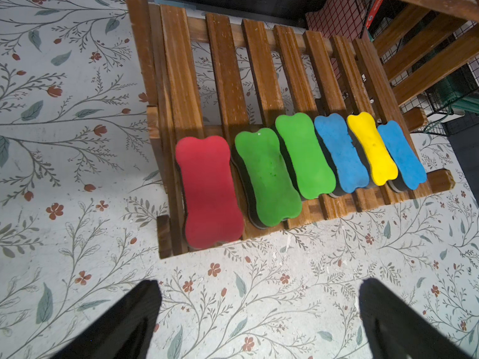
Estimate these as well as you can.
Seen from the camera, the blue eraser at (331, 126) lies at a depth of eight inches.
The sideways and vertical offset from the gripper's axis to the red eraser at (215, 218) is one inch to the left and zero inches up.
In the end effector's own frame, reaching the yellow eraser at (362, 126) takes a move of four inches to the right, one inch up and six inches forward.
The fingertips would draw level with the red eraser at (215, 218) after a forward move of two inches.
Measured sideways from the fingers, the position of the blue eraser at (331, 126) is three inches to the right.
